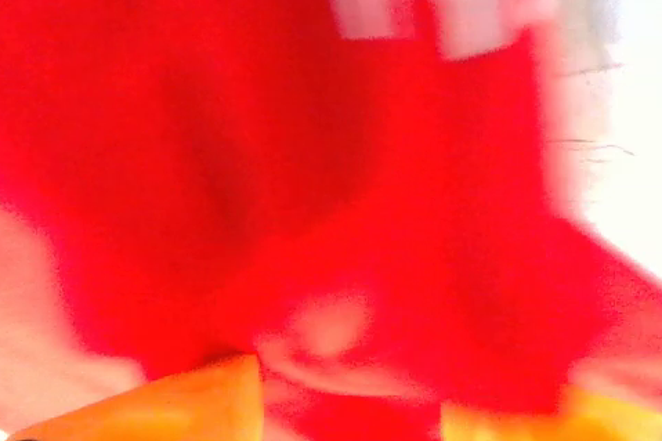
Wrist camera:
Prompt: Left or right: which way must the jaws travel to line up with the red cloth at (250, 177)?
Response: left

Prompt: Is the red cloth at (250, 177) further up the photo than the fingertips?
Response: yes

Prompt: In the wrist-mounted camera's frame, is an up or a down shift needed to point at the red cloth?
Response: up

